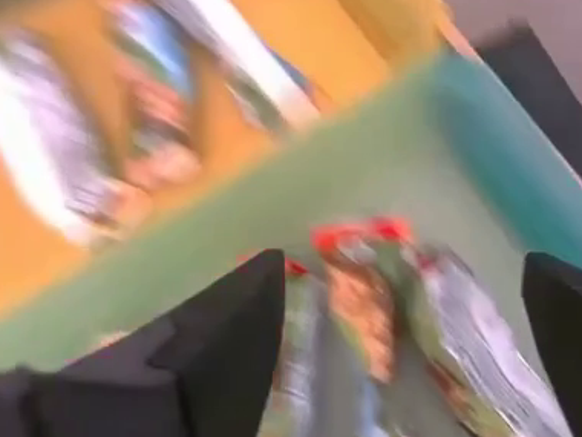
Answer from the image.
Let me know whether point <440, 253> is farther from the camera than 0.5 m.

Nope

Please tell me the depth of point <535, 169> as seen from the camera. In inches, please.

That's 6.3 in.

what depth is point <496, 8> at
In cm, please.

I'd say 23.9 cm.

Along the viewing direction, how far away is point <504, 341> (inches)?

Approximately 7.3 in.

